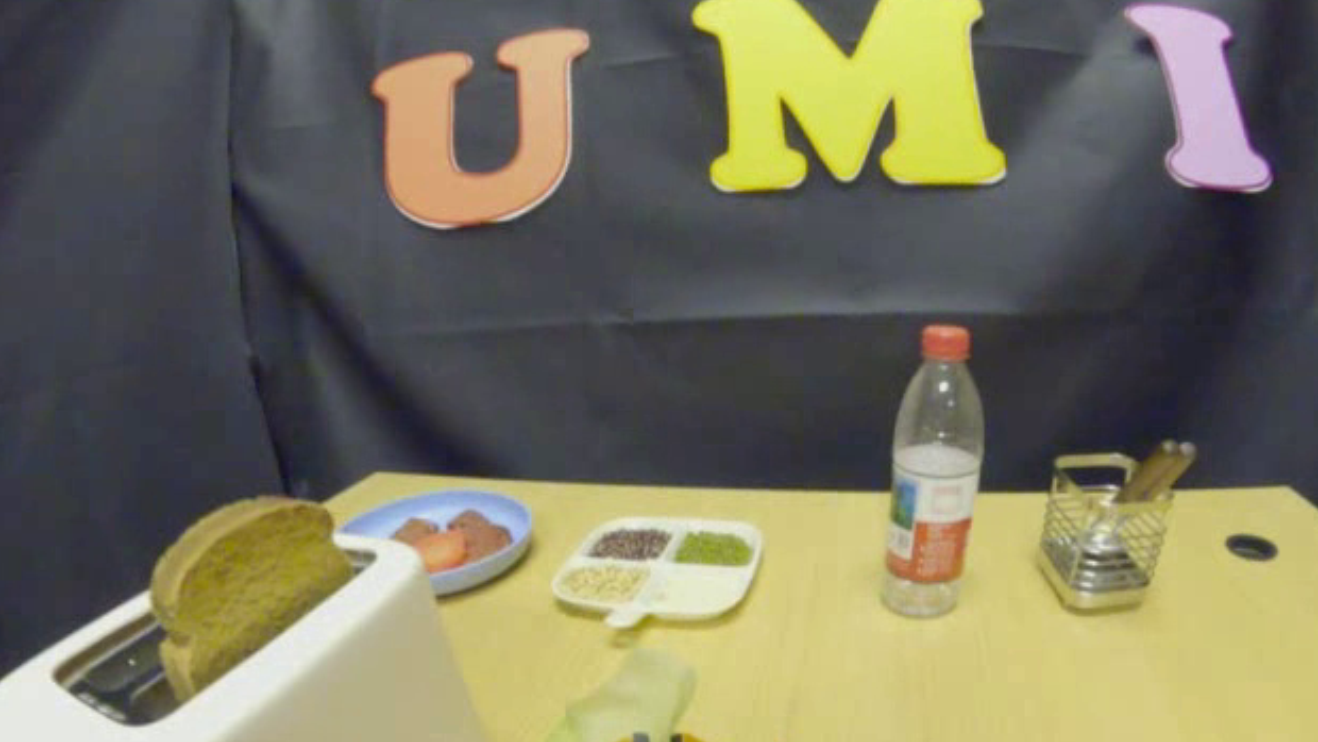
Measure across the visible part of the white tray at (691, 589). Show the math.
Actual span ≈ 16.5 cm
Opposite edges: (555, 571), (755, 571)
Apparent span = 755 − 555 = 200 px
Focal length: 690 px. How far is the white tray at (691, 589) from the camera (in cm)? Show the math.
Depth = focal length × actual span ÷ apparent span = 690 × 16.5 ÷ 200 = 56.9 cm
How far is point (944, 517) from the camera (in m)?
0.443
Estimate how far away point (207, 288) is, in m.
0.806
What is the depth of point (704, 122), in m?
0.747
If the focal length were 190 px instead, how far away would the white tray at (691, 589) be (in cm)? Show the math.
Depth = focal length × actual span ÷ apparent span = 190 × 16.5 ÷ 200 = 15.7 cm
